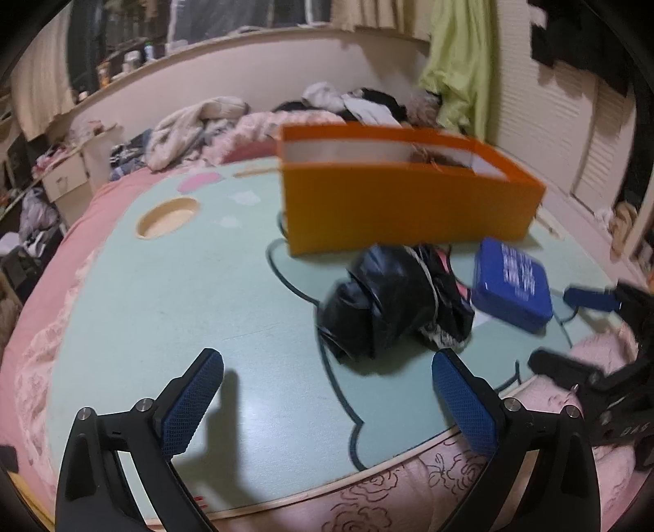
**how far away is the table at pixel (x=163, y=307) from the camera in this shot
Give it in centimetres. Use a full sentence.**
In camera coordinates, the table at pixel (x=163, y=307) has a depth of 15.2 centimetres.

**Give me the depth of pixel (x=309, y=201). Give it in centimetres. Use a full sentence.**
The z-distance from the camera to pixel (x=309, y=201) is 17.0 centimetres.

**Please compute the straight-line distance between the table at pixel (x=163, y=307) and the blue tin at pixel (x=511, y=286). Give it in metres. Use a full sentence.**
The distance from the table at pixel (x=163, y=307) to the blue tin at pixel (x=511, y=286) is 0.248 metres.

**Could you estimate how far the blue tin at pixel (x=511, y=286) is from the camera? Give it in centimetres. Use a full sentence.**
The distance from the camera to the blue tin at pixel (x=511, y=286) is 14.4 centimetres.

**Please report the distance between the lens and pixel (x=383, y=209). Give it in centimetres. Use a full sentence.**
From the viewpoint of this photo, pixel (x=383, y=209) is 18.1 centimetres away.

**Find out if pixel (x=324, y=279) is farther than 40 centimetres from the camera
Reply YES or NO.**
NO

